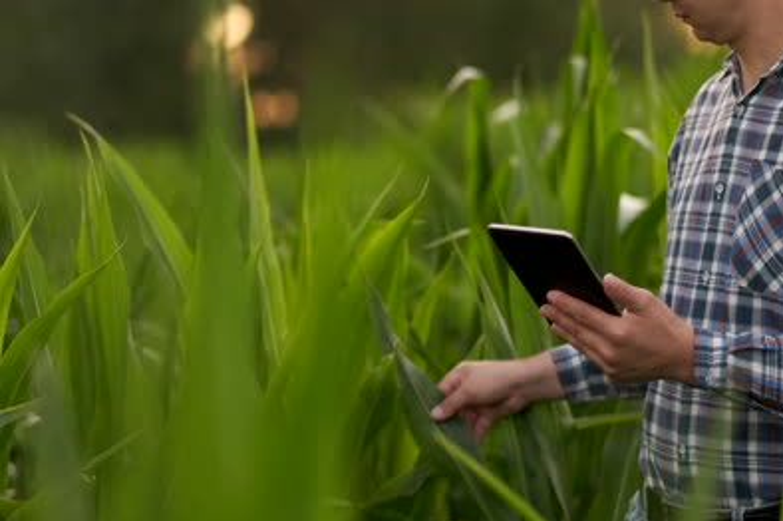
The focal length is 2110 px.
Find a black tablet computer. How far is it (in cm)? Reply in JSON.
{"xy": [549, 263], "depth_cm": 244.6}
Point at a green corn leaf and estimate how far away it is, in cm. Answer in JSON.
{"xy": [265, 243], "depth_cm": 272.2}
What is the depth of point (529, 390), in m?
2.749
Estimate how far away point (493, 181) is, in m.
3.378
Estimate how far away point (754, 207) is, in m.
2.514
